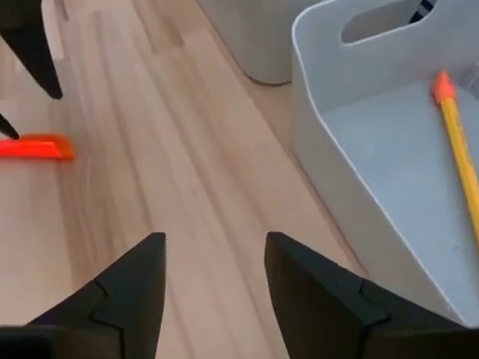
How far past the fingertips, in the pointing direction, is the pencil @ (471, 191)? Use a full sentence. Looking down the gripper's axis, the fingertips are behind the pencil @ (471, 191) by 0.089 metres.
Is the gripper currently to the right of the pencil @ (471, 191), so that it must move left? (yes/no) no
